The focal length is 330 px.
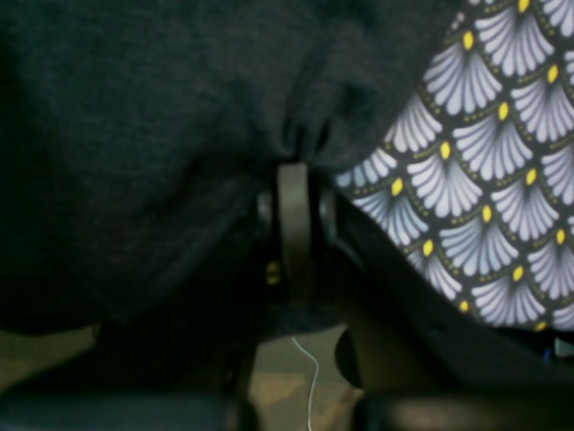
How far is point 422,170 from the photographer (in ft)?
0.395

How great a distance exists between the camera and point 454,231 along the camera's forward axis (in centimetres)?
12.3

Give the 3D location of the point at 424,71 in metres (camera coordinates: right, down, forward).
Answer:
(0.049, -0.051, 0.113)

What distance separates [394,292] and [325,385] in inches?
35.79

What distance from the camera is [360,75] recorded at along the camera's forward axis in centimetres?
10.2

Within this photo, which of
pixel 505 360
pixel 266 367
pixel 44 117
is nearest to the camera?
pixel 505 360

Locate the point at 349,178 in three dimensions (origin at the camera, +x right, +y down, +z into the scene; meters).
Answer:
(0.023, -0.013, 0.117)

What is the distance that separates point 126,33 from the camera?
0.096m

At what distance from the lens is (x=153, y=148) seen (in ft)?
0.325

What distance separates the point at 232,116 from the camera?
3.93 inches

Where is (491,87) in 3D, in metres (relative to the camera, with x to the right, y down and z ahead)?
(0.077, -0.048, 0.117)

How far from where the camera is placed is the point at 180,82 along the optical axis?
0.098m

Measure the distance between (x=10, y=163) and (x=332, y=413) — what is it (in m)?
0.968

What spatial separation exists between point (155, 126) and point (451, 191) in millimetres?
105

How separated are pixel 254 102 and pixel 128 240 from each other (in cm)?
5.6

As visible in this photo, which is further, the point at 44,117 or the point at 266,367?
the point at 266,367

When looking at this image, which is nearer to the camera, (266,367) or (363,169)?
(363,169)

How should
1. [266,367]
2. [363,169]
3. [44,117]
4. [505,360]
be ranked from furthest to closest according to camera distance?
[266,367]
[363,169]
[44,117]
[505,360]

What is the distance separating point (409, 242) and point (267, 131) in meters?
0.067

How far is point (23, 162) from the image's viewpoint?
97mm

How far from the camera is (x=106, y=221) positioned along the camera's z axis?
100mm

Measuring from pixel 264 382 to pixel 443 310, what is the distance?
2.917 ft

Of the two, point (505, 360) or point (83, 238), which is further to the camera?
point (83, 238)
